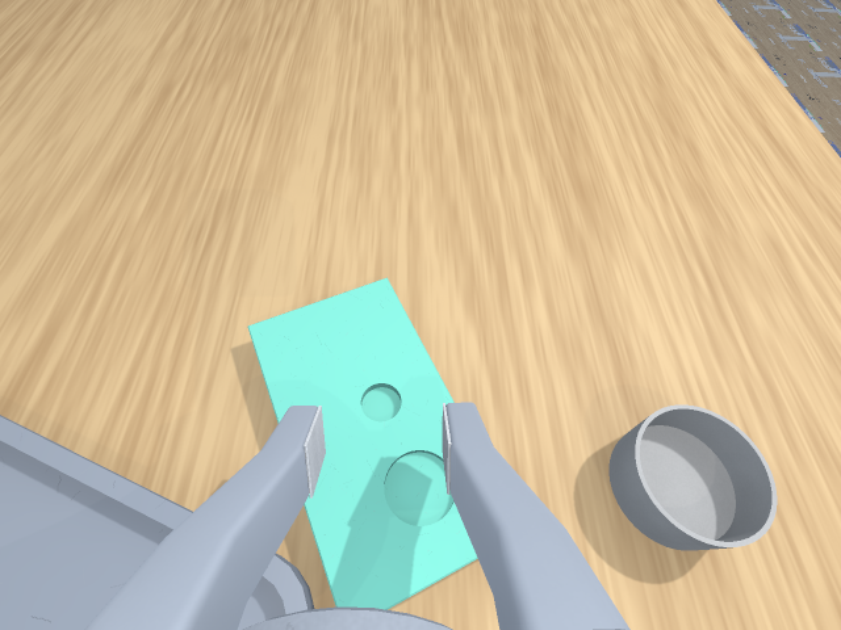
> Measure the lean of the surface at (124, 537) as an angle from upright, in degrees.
Approximately 90°.
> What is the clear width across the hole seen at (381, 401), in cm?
Approximately 1.6 cm.
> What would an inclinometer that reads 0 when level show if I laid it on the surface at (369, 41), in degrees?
Approximately 0°.
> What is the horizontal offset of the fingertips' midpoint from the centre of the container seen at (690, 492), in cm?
Approximately 11.1 cm.
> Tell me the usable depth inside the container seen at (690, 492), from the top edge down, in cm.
Approximately 1.8 cm.
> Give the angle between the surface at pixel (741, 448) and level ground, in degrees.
Approximately 88°.
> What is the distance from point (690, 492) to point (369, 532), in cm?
Approximately 11.9 cm.
